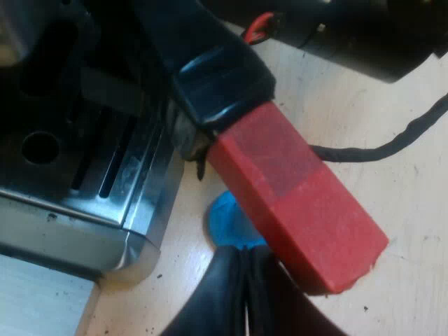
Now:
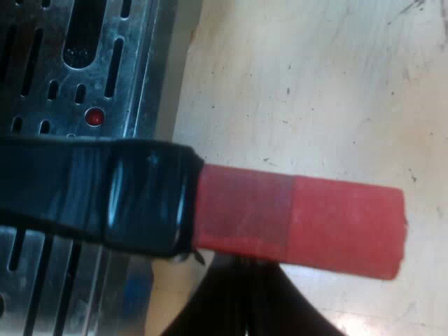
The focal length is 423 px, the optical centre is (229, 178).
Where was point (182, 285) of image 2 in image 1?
[200, 191]
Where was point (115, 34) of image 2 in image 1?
out of view
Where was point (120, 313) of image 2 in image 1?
[163, 179]
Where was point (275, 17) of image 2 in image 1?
out of view
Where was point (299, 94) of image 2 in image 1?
hidden
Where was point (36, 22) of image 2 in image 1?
out of view
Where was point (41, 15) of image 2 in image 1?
out of view
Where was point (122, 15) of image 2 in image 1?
out of view
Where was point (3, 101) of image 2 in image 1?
out of view
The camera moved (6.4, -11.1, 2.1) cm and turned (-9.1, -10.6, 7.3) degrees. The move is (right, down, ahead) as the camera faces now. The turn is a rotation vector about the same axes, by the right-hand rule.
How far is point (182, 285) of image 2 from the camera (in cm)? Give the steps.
Same point in image 1: (200, 191)
Lens distortion: small
Without the rotation = (200, 191) rotated by (9.1, 10.6, -7.3) degrees = (276, 122)
Disparity in y = 122 - 285 = -163 px
Pixels from centre = 122 - 178 = -56 px
Depth = (focal length · move down - pixels from centre · move ahead) / disparity = (423 · (-11.1) - (-56) · 2.1) / (-163) = (-4695.3 - (-117.6)) / (-163) = -4577.7 / (-163) = 28.1 cm
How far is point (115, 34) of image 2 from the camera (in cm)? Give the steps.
Same point in image 1: out of view, so can't triangulate
Estimated depth ≈ 24.8 cm
